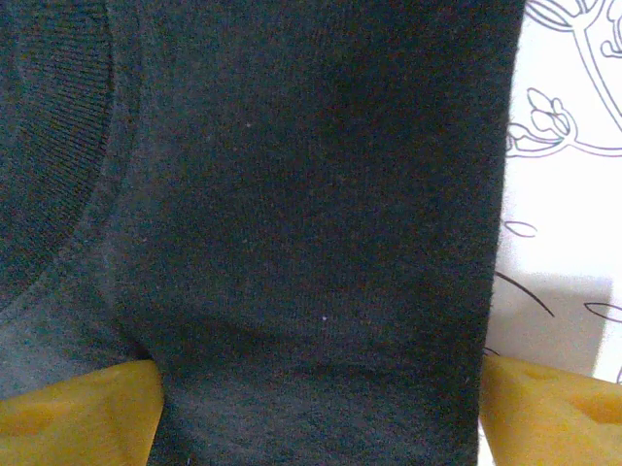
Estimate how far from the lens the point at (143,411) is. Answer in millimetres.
85mm

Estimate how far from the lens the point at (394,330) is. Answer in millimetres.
82mm

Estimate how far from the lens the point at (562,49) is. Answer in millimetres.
68mm

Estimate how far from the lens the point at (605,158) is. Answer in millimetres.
72mm

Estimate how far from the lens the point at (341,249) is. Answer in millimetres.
80mm

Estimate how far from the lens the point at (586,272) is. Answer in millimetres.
79mm

